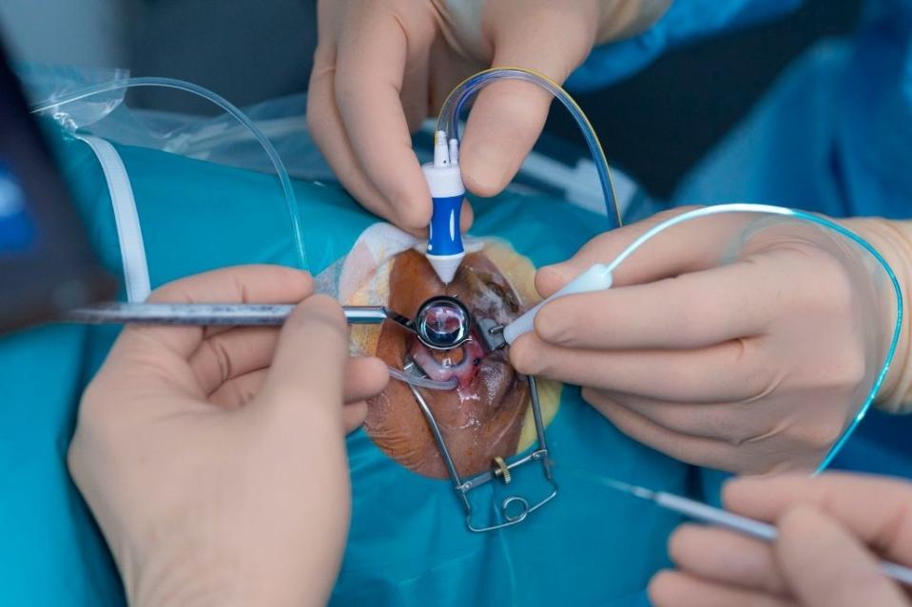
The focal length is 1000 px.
camera proximity the clear tubing at (269, 153) vs the point at (206, 495) = the point at (206, 495)
distance to the point at (834, 161) minus distance to the point at (217, 250) = 4 in
the blue and white handpiece at (444, 209) distance to camera = 15 in
